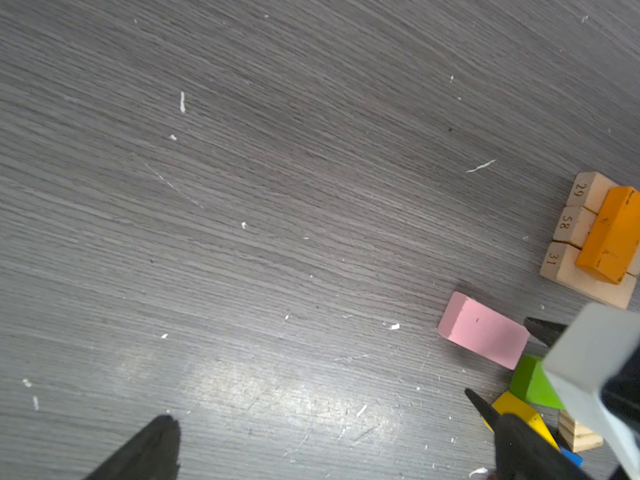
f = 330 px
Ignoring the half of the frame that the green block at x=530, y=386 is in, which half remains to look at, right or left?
left
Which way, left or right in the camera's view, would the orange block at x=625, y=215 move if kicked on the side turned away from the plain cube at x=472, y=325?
left
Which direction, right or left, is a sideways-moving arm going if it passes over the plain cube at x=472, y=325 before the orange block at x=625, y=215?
right
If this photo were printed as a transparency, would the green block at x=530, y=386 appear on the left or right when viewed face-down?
left
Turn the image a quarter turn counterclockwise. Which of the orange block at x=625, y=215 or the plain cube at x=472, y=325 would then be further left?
the orange block
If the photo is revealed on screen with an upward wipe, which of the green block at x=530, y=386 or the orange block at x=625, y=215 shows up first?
the green block
